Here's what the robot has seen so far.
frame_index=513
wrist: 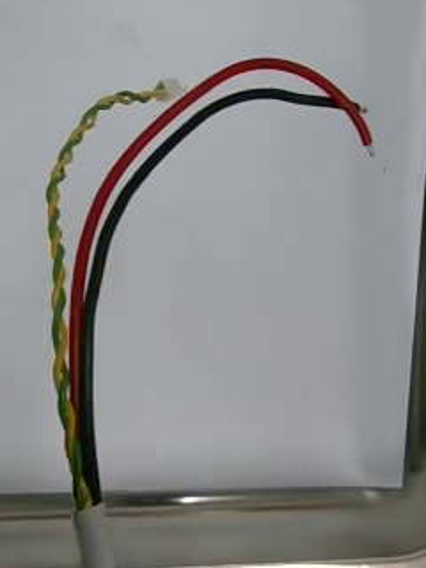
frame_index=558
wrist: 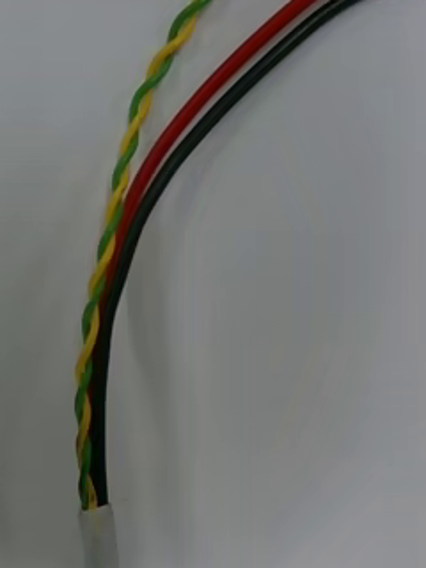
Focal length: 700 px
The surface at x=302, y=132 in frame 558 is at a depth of 3.8 inches.
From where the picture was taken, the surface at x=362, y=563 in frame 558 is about 4.5 inches away.
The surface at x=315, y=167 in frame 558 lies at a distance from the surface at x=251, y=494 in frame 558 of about 2.0 inches.
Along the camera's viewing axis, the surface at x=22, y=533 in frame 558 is 4.3 inches out.
